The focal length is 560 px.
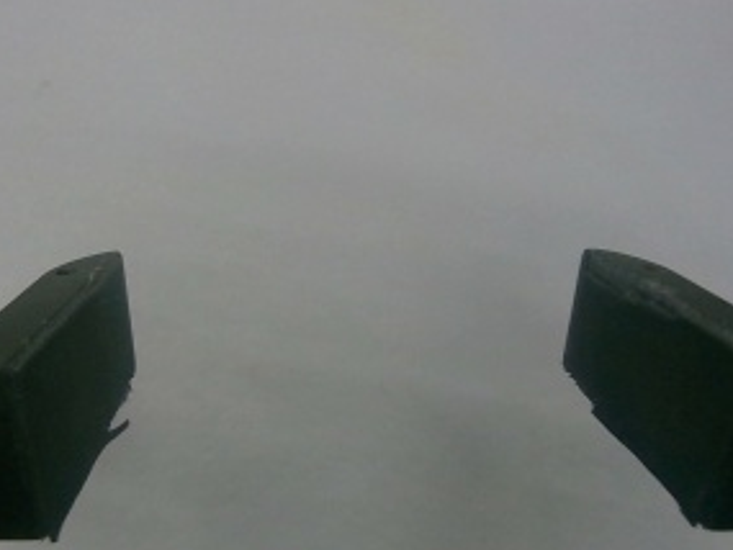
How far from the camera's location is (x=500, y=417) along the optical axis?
130mm

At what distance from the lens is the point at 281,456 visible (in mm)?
119

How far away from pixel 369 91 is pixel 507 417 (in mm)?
107

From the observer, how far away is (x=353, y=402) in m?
0.13

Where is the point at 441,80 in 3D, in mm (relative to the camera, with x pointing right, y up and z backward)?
(23, 62, -183)

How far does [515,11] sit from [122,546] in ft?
0.67

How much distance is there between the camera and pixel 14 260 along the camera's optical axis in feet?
0.44

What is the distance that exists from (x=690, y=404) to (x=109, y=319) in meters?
0.08

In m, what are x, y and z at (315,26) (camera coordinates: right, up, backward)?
(-0.018, 0.085, -0.191)

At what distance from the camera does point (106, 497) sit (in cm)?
11.0

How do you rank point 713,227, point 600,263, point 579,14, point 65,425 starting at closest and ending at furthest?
point 65,425, point 600,263, point 713,227, point 579,14

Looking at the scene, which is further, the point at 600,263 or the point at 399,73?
the point at 399,73

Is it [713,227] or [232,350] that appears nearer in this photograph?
[232,350]

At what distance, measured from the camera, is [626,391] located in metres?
0.09

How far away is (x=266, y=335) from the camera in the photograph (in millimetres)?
133

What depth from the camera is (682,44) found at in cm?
20.1

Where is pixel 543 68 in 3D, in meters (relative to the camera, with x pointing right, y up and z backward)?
(0.057, 0.068, -0.190)

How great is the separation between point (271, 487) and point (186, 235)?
68 millimetres

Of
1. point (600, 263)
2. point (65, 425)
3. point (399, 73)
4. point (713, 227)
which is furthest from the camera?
point (399, 73)

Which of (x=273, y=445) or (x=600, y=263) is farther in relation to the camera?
(x=273, y=445)

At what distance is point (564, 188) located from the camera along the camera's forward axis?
164 mm

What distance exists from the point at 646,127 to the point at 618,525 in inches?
4.65

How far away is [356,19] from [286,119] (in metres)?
0.05
